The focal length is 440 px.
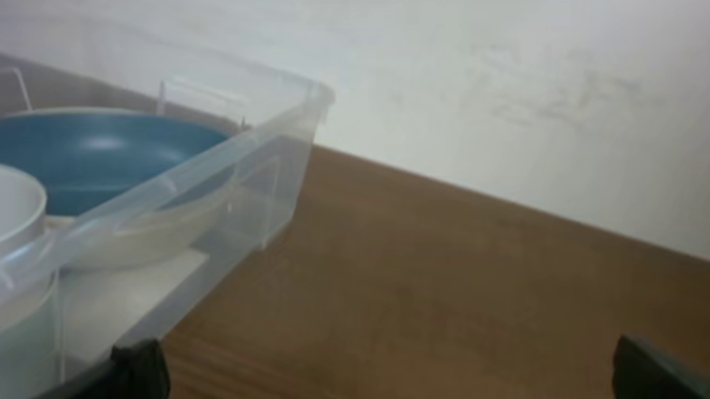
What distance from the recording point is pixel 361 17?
0.57 meters

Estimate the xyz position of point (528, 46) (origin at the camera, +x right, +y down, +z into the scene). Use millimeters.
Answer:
(217, -191, 540)

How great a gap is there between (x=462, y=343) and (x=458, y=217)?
0.709ft

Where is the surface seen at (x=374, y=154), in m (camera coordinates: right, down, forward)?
(0.029, -0.065, 0.646)

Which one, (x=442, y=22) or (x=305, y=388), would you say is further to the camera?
(x=442, y=22)

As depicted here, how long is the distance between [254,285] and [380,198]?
227mm

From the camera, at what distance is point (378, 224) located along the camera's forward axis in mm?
487

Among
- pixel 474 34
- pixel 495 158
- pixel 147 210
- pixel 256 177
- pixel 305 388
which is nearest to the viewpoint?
pixel 147 210

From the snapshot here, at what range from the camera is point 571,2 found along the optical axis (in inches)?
19.93

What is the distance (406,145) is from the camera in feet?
2.06

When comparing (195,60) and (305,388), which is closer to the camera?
(305,388)

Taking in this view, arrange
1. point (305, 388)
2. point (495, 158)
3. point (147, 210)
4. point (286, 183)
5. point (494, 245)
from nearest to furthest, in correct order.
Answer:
point (147, 210)
point (305, 388)
point (286, 183)
point (494, 245)
point (495, 158)

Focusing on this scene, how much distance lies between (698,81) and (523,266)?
31.6 cm

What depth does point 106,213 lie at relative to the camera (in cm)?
20.2

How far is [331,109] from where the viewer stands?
2.080 feet

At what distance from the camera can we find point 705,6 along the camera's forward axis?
0.47m

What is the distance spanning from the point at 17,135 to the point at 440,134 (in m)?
0.47

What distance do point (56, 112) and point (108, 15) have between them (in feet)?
1.00

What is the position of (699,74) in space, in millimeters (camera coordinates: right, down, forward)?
(412, -150, 500)

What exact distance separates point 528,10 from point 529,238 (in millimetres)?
278

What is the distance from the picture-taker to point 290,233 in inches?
17.17

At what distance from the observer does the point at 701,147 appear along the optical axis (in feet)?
1.75

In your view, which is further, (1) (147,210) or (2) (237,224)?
(2) (237,224)
